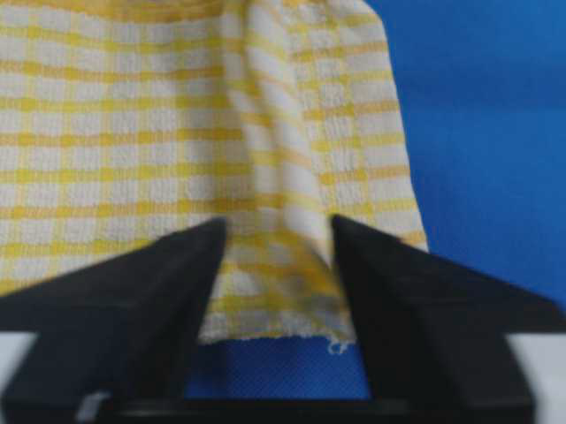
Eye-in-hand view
**Question:** Let me know the depth of the point at (54, 232). I need it in m. Roughly is fine. Number only.
**Answer:** 0.19

**Question:** Say whether the point at (273, 191) is located less than 0.25 m from the camera that shot this. (yes/no)
**Answer:** yes

**Question:** I'm checking: the point at (518, 145) further than 0.3 m from the camera? (yes/no)
**Answer:** no

**Question:** Checking: how far is the point at (137, 169) from the point at (300, 306)? I need it in m. Roughly is fine. Number only.
**Answer:** 0.07

